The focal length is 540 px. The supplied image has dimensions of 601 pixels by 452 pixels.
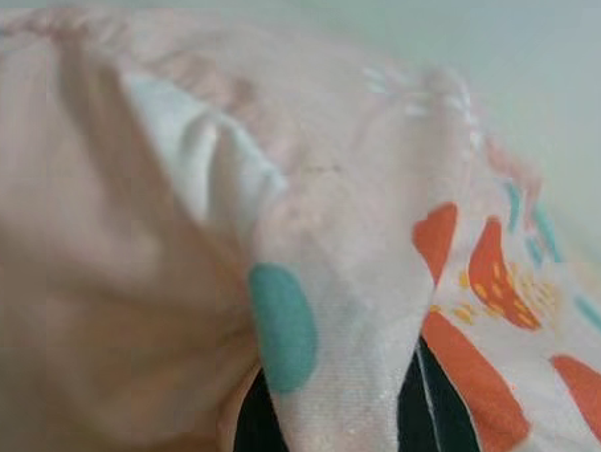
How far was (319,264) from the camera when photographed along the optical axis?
0.232 feet

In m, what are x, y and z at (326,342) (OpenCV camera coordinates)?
(0.003, 0.014, 0.067)

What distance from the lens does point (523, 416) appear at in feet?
0.36

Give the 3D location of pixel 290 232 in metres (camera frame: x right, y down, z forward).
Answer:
(-0.001, 0.001, 0.082)

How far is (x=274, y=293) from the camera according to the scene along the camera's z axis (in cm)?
6.8

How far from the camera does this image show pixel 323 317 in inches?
2.66

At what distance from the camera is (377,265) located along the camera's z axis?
7.6 cm

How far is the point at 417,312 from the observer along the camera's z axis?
7.4 centimetres

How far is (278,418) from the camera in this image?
65 mm

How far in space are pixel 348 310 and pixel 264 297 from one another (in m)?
0.01

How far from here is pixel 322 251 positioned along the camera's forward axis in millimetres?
73

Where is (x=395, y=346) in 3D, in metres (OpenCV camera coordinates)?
(0.012, 0.015, 0.069)

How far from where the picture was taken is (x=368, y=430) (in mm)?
64
